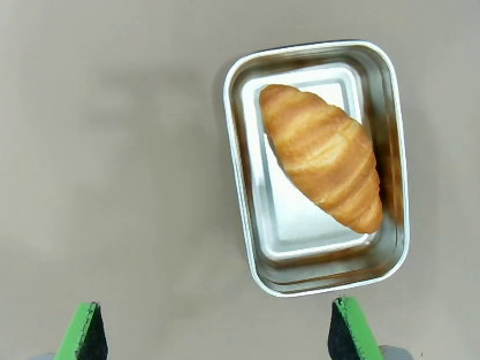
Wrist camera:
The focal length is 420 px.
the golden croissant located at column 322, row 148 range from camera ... 29.3 centimetres
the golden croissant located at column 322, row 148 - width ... 6.7 centimetres
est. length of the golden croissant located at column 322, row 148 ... 12.4 centimetres
